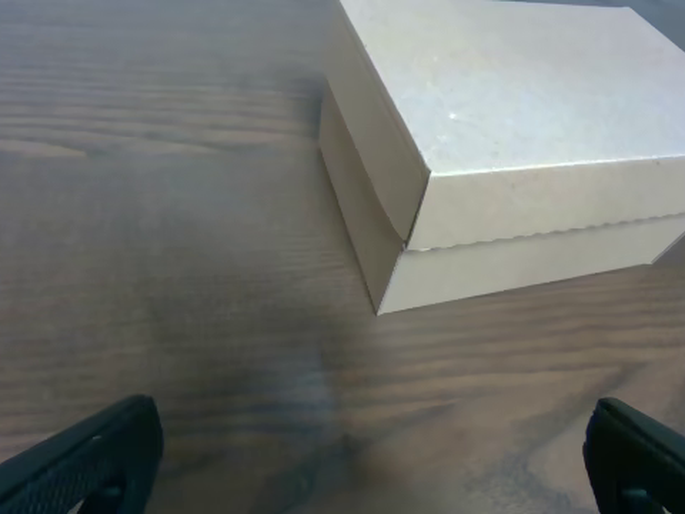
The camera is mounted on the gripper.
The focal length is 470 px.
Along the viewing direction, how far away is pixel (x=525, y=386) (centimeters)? Roughly 22.7 centimeters.
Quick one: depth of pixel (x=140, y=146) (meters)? Around 0.291 meters.
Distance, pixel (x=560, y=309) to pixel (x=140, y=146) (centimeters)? That's roughly 26.9 centimeters.
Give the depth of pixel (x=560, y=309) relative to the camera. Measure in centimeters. Roughly 25.8 centimeters from the viewpoint.
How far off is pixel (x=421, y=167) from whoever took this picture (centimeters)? 16.0 centimeters, roughly.
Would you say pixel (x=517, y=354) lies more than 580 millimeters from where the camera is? no
